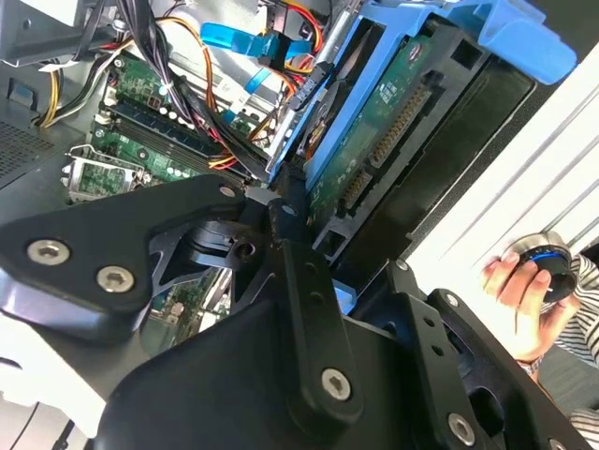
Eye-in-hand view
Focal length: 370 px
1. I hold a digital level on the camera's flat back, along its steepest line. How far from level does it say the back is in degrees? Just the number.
31
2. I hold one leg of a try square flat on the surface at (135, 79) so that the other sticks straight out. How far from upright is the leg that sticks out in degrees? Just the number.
4
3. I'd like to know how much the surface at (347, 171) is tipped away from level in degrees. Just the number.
87
